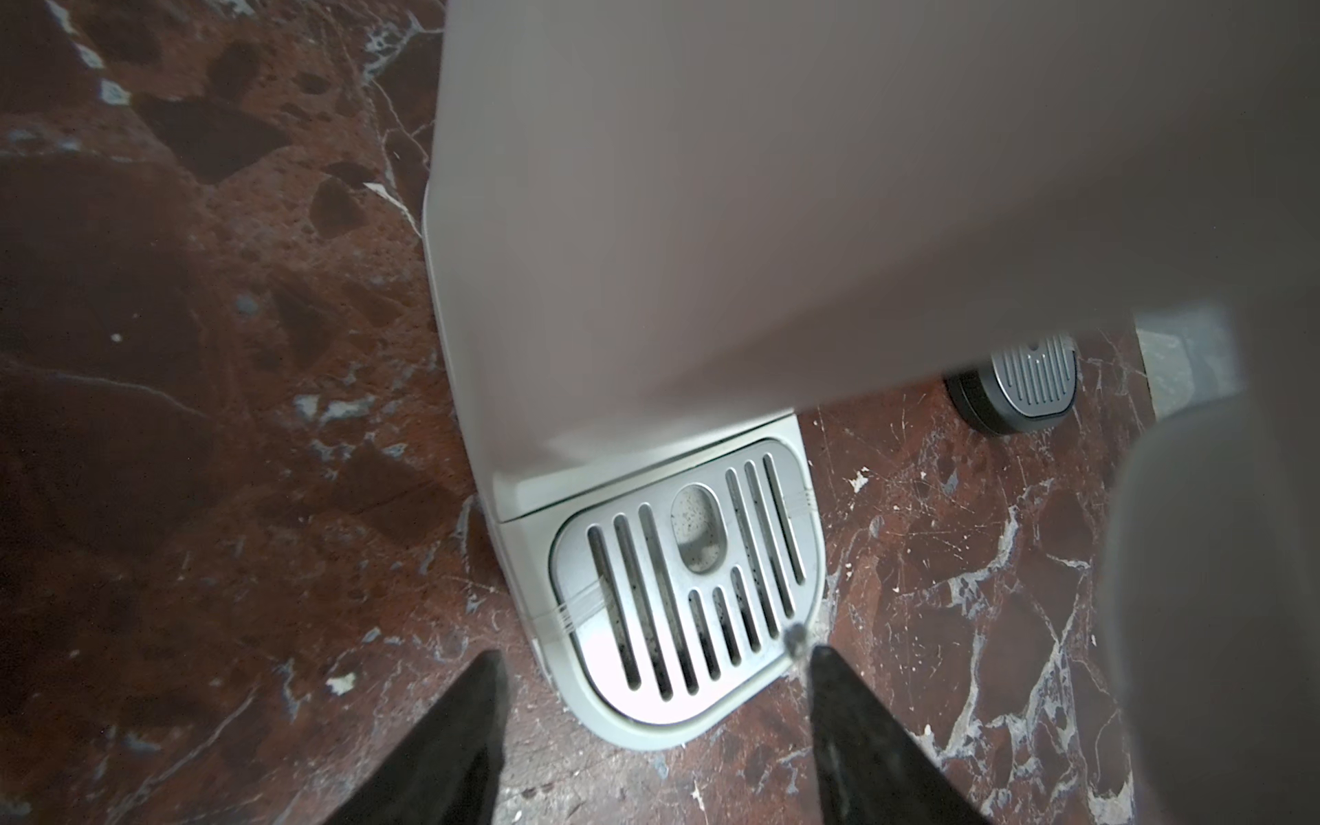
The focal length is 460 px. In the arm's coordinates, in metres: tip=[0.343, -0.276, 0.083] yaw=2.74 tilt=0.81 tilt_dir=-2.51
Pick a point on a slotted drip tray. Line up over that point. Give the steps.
Slotted drip tray: at (686, 586)
Where the gripper would land: (580, 624)
Offset right in the picture ≈ 0.036 m
Offset up in the picture ≈ 0.008 m
Picture right, in the arm's axes = (cos(yaw), sin(yaw)) = (cos(2.74), sin(2.74)) = (-0.920, 0.391)
Picture up, in the arm's axes = (-sin(yaw), cos(yaw)) = (-0.391, -0.920)
Move = offset right · picture right + offset up · picture up = 0.036 · (-0.920, 0.391) + 0.008 · (-0.391, -0.920) = (-0.036, 0.007) m
New position = tip + move = (0.343, -0.276) + (-0.036, 0.007) = (0.307, -0.269) m
Distance to move = √((-0.036)² + 0.007²) = 0.037 m
Lined up to begin with (within 0.02 m)? 0.037 ≥ 0.02, so no
